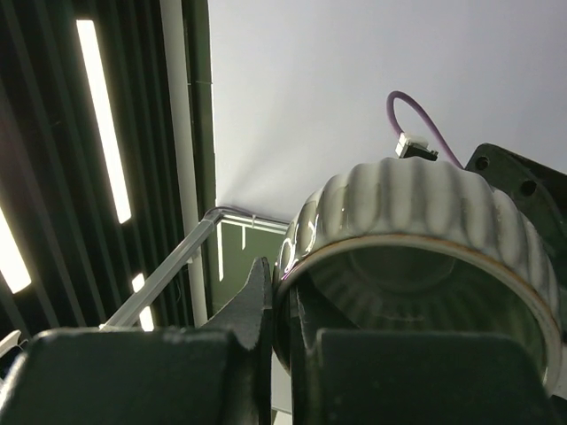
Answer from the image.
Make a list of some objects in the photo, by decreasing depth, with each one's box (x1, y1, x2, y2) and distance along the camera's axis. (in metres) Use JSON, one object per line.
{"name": "fluorescent ceiling light", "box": [76, 20, 131, 223], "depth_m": 1.759}
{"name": "fluorescent ceiling light", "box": [0, 209, 31, 293], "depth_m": 1.714}
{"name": "metal pipe", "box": [101, 207, 284, 330], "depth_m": 0.617}

